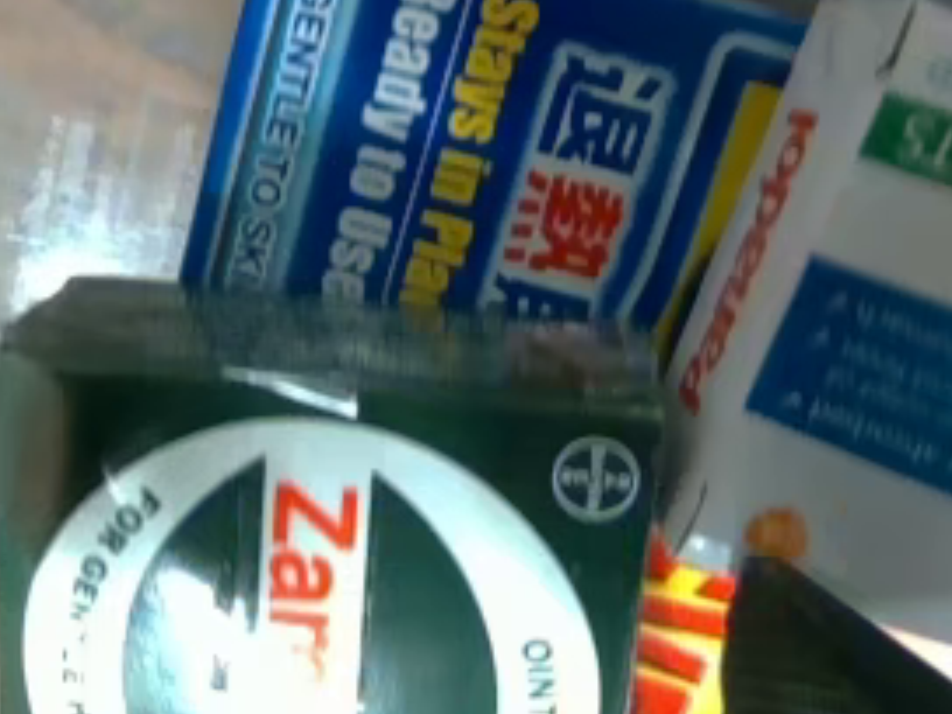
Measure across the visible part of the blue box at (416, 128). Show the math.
Actual size ≈ 5.1 cm
Endpoints: (225, 80), (704, 200)
Apparent size = √((704 − 225)² + (200 − 80)²) = 494 px
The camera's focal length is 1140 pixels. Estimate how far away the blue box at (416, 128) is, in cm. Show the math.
Depth = focal length × actual size / apparent size = 1140 × 5.1 / 494 = 11.8 cm
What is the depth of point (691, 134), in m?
0.113
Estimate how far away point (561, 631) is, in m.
0.100
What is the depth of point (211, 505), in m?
0.102
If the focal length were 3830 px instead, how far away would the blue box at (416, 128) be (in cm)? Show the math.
Depth = focal length × actual size / apparent size = 3830 × 5.1 / 494 = 39.5 cm
